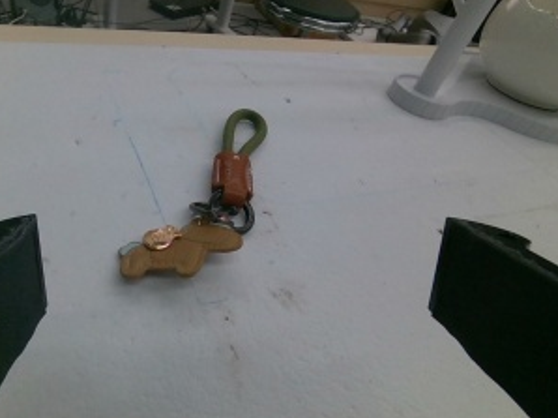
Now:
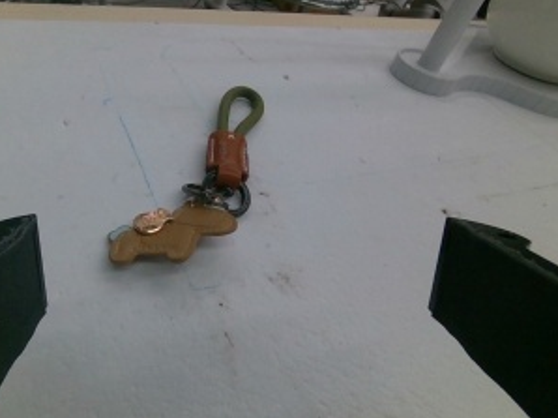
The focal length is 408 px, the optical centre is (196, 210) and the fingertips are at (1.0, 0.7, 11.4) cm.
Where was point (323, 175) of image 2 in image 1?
[324, 195]
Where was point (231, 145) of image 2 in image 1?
[236, 165]
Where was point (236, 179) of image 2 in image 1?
[241, 198]
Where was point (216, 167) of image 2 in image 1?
[222, 186]
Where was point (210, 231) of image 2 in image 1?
[217, 248]
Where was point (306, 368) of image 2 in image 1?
[308, 381]
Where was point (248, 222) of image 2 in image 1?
[252, 239]
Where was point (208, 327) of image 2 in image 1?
[215, 340]
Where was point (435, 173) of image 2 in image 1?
[431, 195]
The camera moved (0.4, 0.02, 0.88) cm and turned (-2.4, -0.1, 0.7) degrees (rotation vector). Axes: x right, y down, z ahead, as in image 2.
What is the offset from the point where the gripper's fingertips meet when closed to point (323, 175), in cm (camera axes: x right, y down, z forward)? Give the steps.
Same point in image 1: (324, 195)
Lens distortion: small
Corrected for the turn = (324, 195) rotated by (2.4, 0.1, -0.7) degrees = (325, 176)
Shift in x = 325 - 323 = 2 px, too small to triangulate
Depth by eye: about 24.7 cm
Right of the camera = (x - centre x) * depth / focal length = (323 - 196) * 24.7 / 408 = 7.7 cm
Down from the camera = (y - centre y) * depth / focal length = (175 - 210) * 24.7 / 408 = -2.1 cm
From the fingertips = (right, down, depth) - fingertips = (7.7, -2.1, 24.7) - (1.0, 0.7, 11.4) = (6.7, -2.8, 13.3) cm
If I closed now, would that point be between the fingertips? no
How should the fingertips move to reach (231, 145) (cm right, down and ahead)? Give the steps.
Same point in image 1: (236, 165)
Lens distortion: small
Corrected for the turn = (236, 165) rotated by (2.4, 0.1, -0.7) degrees = (236, 147)
Shift in x = 236 - 231 = 5 px, too small to triangulate
Depth by eye: about 22.8 cm
Right of the camera = (x - centre x) * depth / focal length = (231 - 196) * 22.8 / 408 = 2.0 cm
Down from the camera = (y - centre y) * depth / focal length = (145 - 210) * 22.8 / 408 = -3.6 cm
From the fingertips = (right, down, depth) - fingertips = (2.0, -3.6, 22.8) - (1.0, 0.7, 11.4) = (1.0, -4.3, 11.4) cm
If I closed now, would that point be between the fingertips? no
